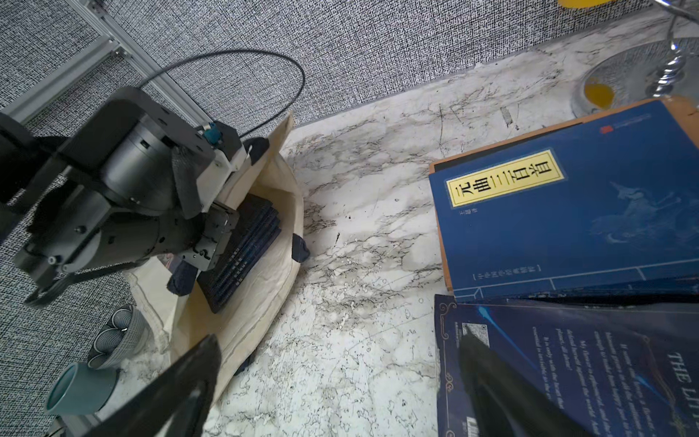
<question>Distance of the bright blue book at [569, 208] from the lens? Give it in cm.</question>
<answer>20.4 centimetres</answer>
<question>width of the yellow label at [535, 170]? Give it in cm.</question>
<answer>2.9 centimetres</answer>
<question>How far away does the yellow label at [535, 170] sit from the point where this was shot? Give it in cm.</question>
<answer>22.8 centimetres</answer>
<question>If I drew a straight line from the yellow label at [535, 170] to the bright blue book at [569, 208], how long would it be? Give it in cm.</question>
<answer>4.2 centimetres</answer>
